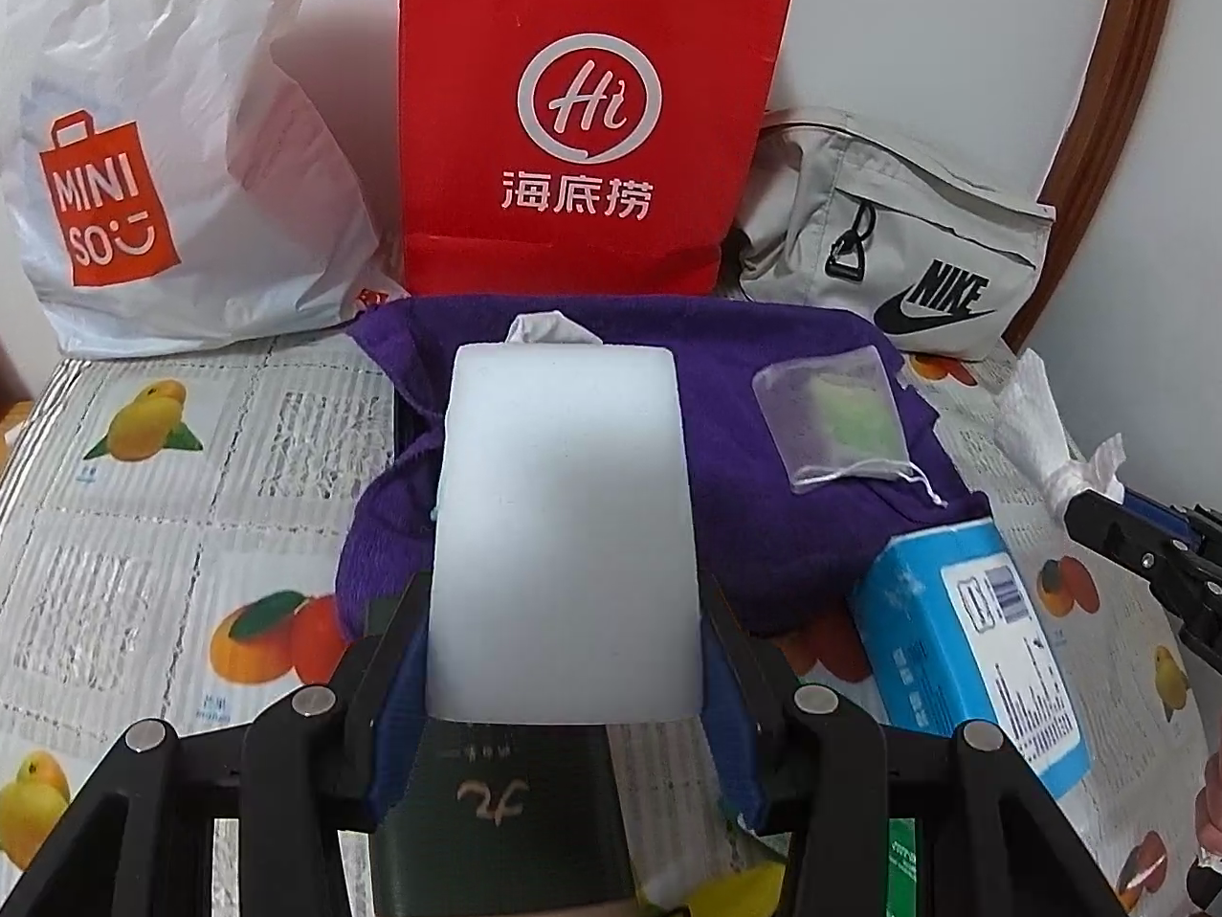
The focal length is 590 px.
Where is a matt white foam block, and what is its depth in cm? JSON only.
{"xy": [564, 609], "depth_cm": 10.0}
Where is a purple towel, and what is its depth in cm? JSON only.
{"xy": [851, 518], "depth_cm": 31.1}
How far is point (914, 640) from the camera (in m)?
0.224
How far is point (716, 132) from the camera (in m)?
0.325
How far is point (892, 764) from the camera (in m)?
0.065
